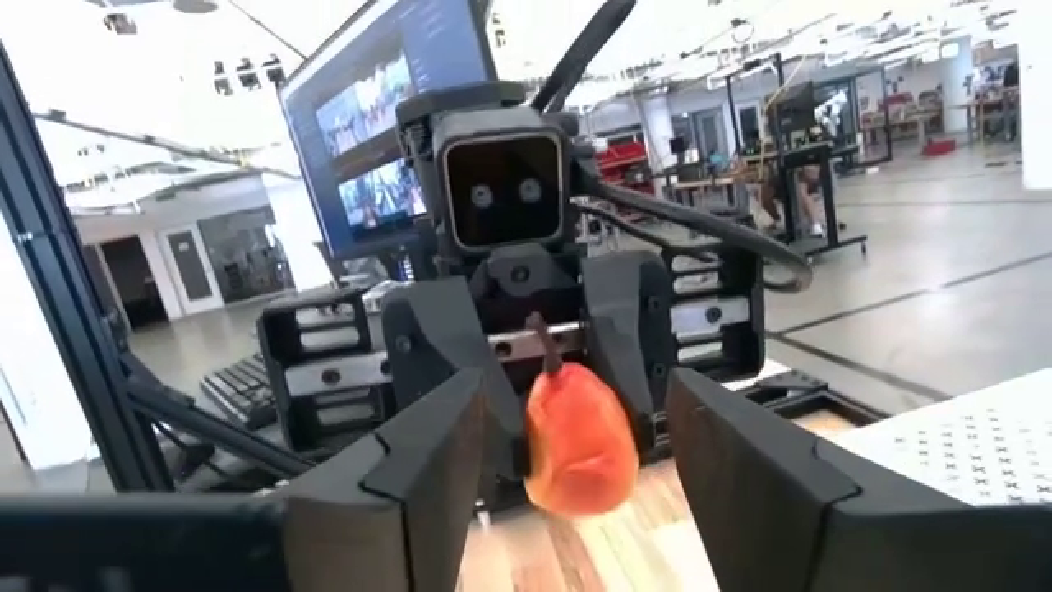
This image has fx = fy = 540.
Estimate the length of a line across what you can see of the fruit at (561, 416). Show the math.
Actual size ≈ 2.3 cm
Edge pixels: (525, 416), (627, 416)
Size in the image = 627 − 525 = 102 px
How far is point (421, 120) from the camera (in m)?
0.26
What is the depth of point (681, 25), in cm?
511.3
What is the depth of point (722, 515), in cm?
8.2
